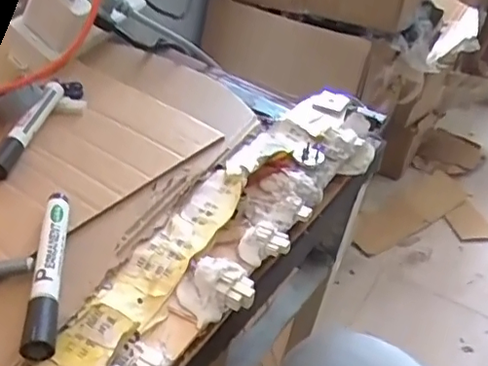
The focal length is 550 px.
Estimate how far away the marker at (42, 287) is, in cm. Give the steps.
Edge pixels: (61, 193), (35, 362)
Real size parallel to the image plane ≈ 10.6 cm
Size in pixels = √((61 − 35)² + (362 − 193)²) = 171 px
Distance = focal length × real size ÷ size in pixels = 550 × 10.6 ÷ 171 = 34.1 cm
